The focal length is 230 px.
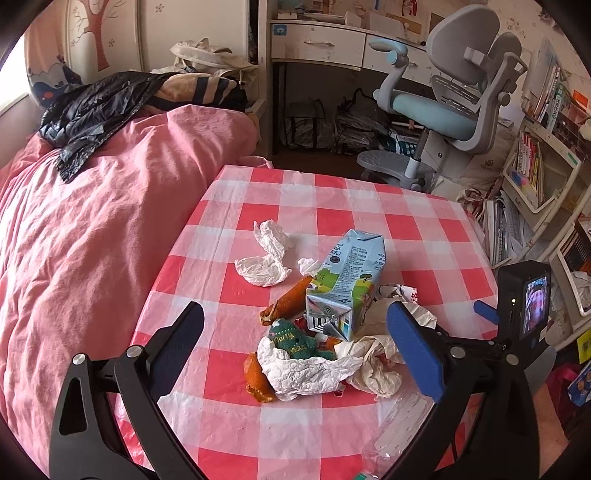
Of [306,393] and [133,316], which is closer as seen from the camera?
[306,393]

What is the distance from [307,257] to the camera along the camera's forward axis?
0.280 metres

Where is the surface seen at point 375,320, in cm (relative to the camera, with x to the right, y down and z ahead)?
(7.4, 7.3, 18.9)

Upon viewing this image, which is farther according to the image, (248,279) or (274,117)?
(274,117)

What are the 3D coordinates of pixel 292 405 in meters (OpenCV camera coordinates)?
(-0.001, 0.150, 0.168)

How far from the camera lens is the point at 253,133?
1.731 ft

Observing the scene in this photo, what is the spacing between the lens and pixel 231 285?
24.8 cm

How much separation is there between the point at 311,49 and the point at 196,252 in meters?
0.954

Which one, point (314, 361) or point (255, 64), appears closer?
point (314, 361)

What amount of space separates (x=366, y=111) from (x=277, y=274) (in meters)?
1.387

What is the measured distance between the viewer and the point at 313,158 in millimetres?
1259

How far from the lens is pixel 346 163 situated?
1.248 m

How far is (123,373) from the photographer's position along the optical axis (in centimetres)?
5.0

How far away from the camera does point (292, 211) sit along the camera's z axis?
331 millimetres

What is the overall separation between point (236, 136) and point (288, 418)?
20.17 inches

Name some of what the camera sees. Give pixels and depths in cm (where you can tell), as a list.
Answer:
- pink duvet (92, 229)
- black jacket (96, 114)
- blue-grey desk chair (443, 103): 47.3 cm
- red-and-white checked table (413, 236): 31.4 cm
- light blue milk carton (345, 284): 20.2 cm

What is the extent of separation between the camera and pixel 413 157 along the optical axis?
776 mm

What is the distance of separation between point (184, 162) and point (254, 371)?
35.7 cm
